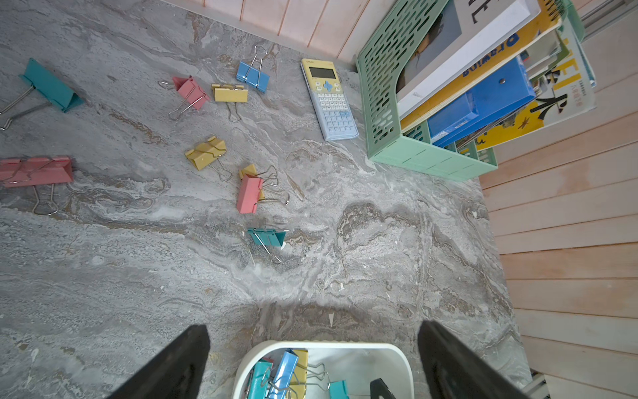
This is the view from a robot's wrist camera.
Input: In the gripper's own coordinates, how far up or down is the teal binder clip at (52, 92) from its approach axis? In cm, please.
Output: up 8.0
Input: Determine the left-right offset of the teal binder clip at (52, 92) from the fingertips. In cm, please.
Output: left 30.3
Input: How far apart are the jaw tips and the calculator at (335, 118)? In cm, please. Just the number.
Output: 39.7
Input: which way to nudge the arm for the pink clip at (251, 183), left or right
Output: left
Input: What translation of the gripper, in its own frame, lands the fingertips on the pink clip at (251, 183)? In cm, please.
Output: left 8.6 / down 2.8 / forward 22.6
